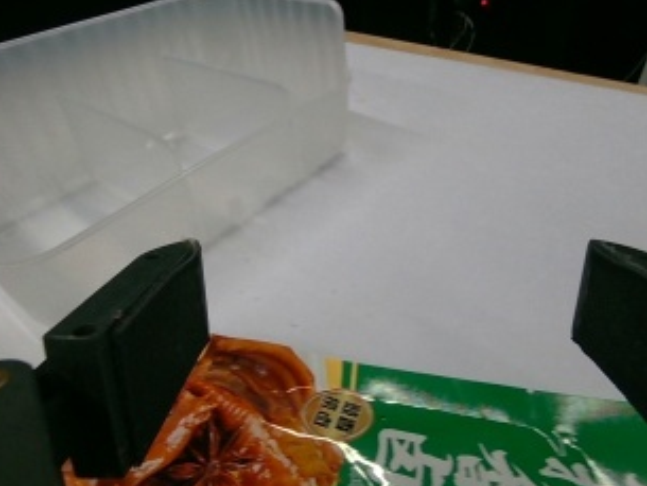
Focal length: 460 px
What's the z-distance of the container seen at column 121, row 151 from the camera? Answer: 26.8 cm.
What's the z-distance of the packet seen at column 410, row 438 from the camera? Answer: 15.5 cm.
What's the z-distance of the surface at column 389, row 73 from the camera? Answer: 42.9 cm.
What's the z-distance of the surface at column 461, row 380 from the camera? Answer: 17.0 cm.
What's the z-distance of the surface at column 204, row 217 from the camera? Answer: 24.5 cm.
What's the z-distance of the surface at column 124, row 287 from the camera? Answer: 7.8 cm.
